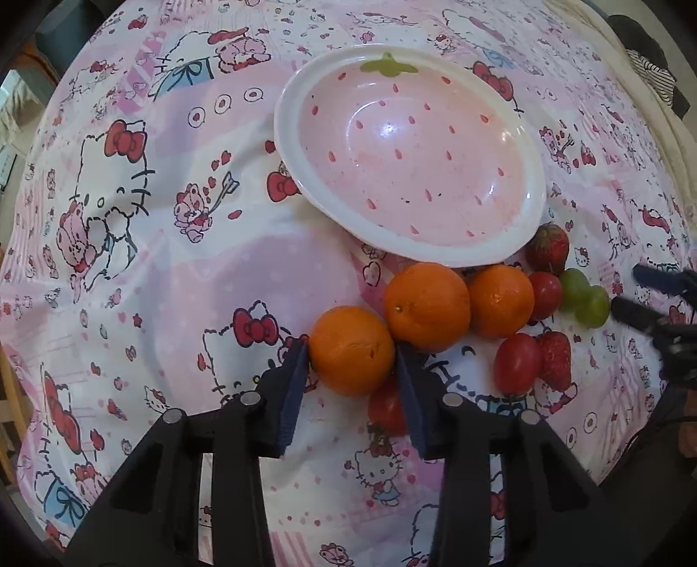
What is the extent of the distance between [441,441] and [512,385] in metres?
0.082

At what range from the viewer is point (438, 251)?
0.455 ft

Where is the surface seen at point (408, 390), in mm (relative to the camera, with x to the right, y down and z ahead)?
(21, 39, 88)

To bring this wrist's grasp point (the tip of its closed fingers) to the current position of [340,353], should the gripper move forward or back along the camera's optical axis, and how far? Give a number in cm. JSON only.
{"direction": "back", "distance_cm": 2.5}

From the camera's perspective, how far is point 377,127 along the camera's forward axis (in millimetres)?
174

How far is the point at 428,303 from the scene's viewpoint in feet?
0.365

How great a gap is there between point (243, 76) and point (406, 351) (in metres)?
0.215

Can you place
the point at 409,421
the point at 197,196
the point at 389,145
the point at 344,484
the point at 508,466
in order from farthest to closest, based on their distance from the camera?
the point at 389,145 > the point at 197,196 > the point at 344,484 > the point at 409,421 > the point at 508,466

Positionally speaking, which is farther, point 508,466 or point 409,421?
point 409,421

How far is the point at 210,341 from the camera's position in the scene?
11.9 cm

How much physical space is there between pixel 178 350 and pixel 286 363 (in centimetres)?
6.7

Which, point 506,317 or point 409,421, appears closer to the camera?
point 409,421

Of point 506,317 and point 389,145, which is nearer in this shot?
point 506,317

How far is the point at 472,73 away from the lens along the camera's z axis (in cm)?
16.9

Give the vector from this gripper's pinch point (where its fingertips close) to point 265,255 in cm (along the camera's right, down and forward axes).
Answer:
(-4.3, -4.7, 0.1)

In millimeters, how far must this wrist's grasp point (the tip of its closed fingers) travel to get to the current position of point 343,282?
35

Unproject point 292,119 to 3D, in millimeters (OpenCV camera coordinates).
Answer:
(-37, -100, 144)

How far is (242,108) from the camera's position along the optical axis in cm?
14.9

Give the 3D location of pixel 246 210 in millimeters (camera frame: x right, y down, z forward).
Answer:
(-61, -41, 145)

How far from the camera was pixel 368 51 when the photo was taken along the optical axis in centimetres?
16.3

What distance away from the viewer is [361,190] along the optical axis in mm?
161

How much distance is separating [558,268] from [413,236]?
0.113 m

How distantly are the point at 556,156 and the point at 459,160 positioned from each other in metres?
0.128

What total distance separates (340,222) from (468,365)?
107mm

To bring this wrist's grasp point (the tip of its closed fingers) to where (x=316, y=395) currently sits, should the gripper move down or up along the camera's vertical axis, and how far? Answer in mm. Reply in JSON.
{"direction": "down", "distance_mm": 25}

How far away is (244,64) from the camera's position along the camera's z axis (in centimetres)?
14.6

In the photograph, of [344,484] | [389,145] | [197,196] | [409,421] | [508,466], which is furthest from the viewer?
[389,145]
